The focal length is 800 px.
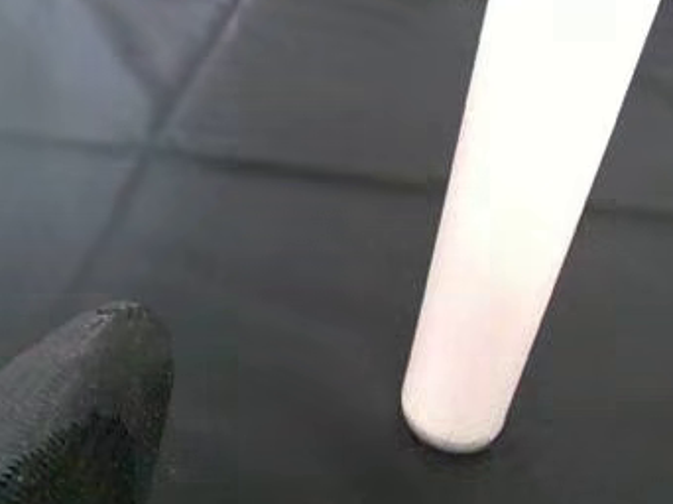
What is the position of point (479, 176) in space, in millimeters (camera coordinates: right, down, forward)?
(33, -17, 180)

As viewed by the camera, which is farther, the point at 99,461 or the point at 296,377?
the point at 296,377

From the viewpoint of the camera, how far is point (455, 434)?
21.3cm

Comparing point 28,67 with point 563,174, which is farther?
point 28,67

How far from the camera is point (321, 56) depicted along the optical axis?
0.453m

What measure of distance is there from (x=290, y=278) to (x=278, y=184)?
0.064 metres

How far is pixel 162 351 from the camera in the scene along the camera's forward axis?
0.095 metres

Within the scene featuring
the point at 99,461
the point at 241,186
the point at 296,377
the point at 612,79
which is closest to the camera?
the point at 99,461

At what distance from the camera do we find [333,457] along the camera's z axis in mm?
212

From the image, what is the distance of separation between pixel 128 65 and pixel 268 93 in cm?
7.5

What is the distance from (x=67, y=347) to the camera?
0.083m

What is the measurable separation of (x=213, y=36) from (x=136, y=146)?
5.72 inches

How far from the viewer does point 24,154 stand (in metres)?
0.326

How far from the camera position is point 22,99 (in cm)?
36.6

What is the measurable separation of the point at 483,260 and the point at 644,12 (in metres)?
0.064

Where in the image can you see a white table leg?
(551, 125)

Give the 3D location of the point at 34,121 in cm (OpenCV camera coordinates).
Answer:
(-13.0, -5.6, 34.9)

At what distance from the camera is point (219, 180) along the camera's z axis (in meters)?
0.324
